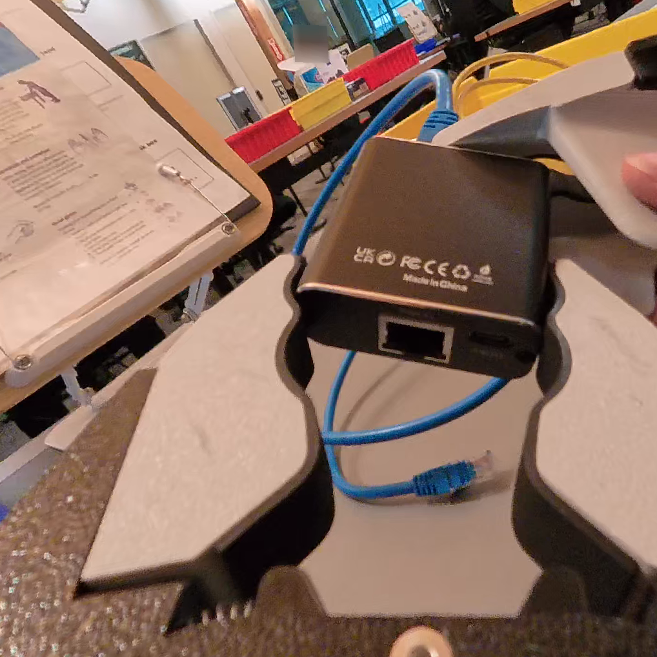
Guess how far the spot at pixel (x=167, y=292) is from the lens. Roughly is fine. -> approximately 49 cm
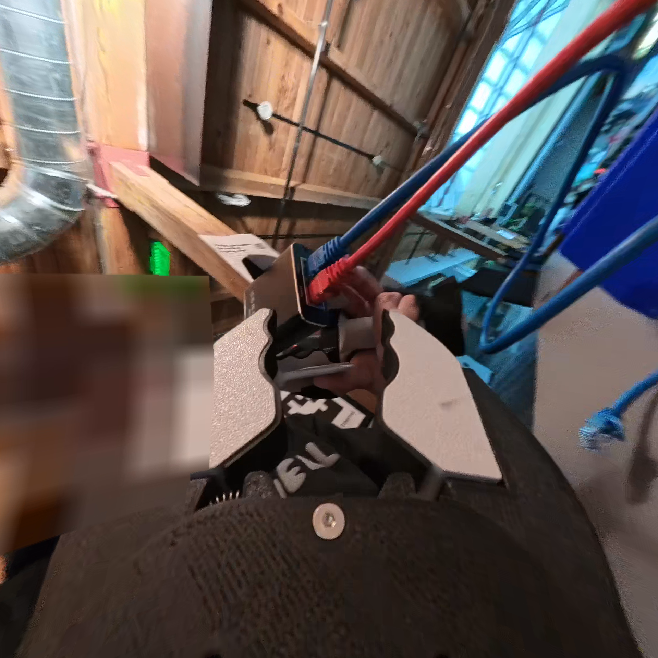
Guess how far the spot at pixel (x=540, y=59) is from the lens. Roughly is fine. -> approximately 436 cm
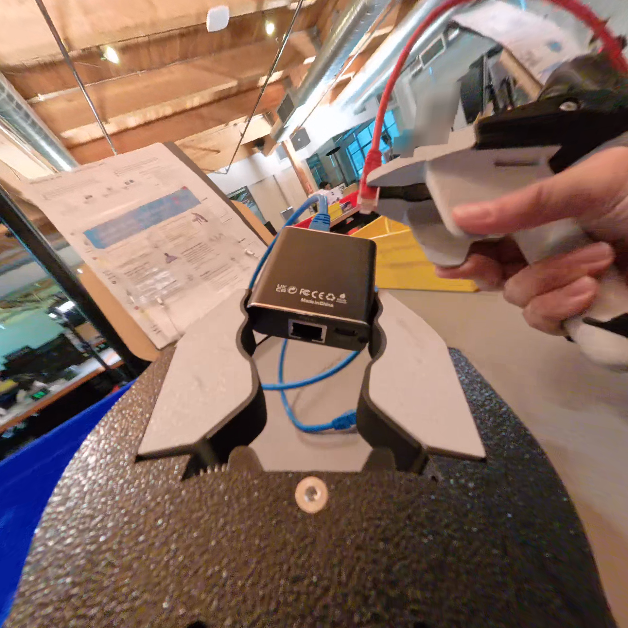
Guess how far the spot at pixel (x=20, y=195) is from the lens. Roughly is fine. -> approximately 337 cm
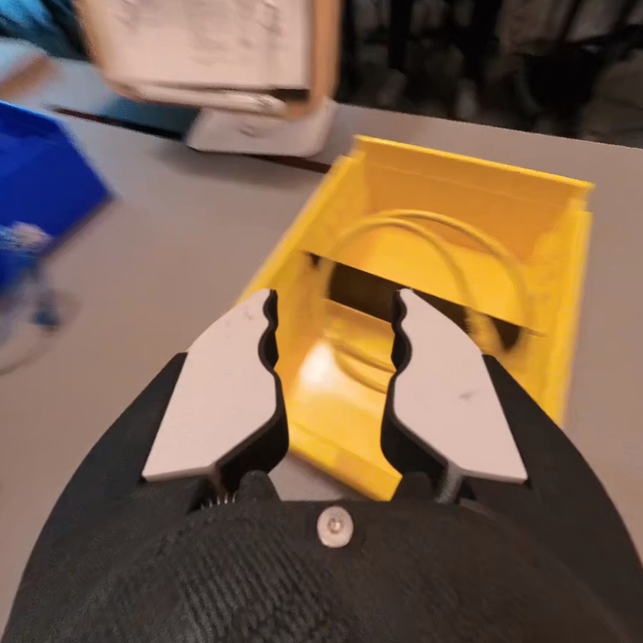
Guess how far the spot at pixel (x=310, y=313) is from the lens. Roughly is fine. -> approximately 33 cm
